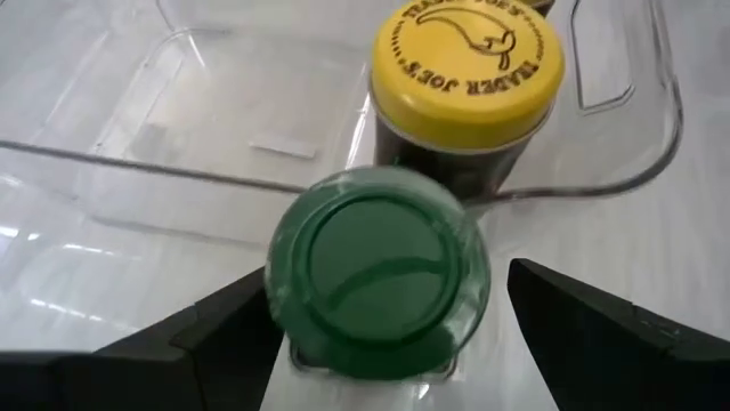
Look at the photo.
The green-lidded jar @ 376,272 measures 46 millimeters across.
